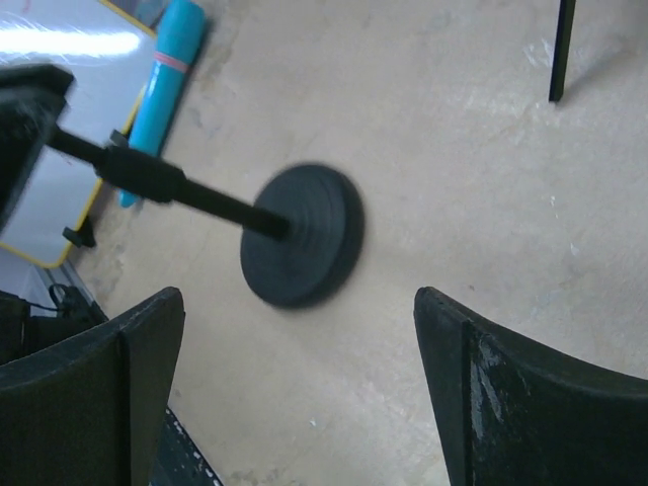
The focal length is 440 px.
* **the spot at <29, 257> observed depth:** 57.8 cm
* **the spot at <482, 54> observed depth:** 26.6 cm
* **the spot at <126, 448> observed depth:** 9.8 cm
